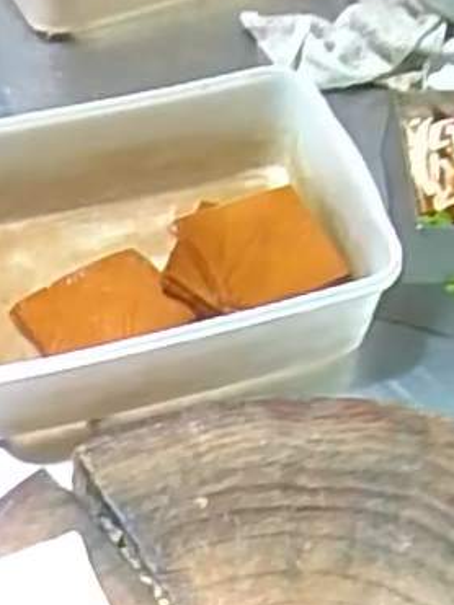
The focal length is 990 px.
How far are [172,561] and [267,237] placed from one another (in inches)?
11.51

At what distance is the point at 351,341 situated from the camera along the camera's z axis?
2.179ft

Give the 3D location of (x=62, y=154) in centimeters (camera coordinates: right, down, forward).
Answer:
(-11.6, -10.4, 71.5)

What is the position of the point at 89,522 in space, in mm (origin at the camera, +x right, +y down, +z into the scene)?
(-72, 114, 505)

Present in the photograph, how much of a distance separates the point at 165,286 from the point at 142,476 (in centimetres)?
19.1

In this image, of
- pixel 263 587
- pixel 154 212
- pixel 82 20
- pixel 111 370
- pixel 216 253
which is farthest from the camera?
pixel 82 20

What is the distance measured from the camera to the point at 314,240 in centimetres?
71.5

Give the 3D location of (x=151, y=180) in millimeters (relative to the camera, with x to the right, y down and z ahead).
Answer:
(-57, -90, 758)

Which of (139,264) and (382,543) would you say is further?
(139,264)

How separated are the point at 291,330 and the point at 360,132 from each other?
0.321 m

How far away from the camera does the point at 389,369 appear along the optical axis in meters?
0.696

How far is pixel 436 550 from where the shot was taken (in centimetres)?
50.7

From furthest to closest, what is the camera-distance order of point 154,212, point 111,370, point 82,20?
point 82,20 > point 154,212 > point 111,370

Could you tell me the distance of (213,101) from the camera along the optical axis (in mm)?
720

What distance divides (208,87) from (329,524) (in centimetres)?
33.7

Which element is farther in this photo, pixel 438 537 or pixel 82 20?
pixel 82 20

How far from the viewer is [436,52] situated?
0.854 m

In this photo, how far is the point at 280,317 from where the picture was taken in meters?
0.603

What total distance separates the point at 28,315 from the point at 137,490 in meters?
0.196

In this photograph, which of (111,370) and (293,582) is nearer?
(293,582)

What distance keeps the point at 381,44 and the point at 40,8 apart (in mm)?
291

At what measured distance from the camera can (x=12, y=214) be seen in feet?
2.419

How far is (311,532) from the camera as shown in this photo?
0.510m
